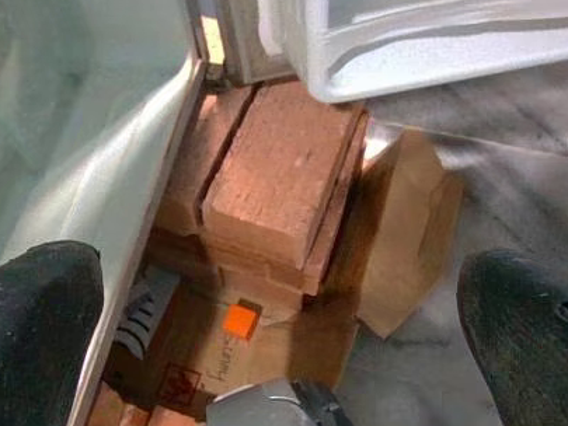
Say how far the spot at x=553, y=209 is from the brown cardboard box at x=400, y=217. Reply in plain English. Measured in 3D, the distance from the spot at x=553, y=209 to the brown cardboard box at x=400, y=217 is 20.3cm.
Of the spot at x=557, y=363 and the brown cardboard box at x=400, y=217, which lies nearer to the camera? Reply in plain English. In the depth comparison of the spot at x=557, y=363 and the brown cardboard box at x=400, y=217, the closer one is the spot at x=557, y=363.
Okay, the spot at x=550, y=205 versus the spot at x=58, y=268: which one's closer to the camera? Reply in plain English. Between the spot at x=550, y=205 and the spot at x=58, y=268, the one more in the foreground is the spot at x=58, y=268.
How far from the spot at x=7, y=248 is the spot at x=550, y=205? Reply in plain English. The Euclidean distance from the spot at x=550, y=205 to the spot at x=7, y=248 measures 59.6cm.
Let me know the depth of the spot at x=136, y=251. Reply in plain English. In camera coordinates, the spot at x=136, y=251 has a depth of 39.2cm.
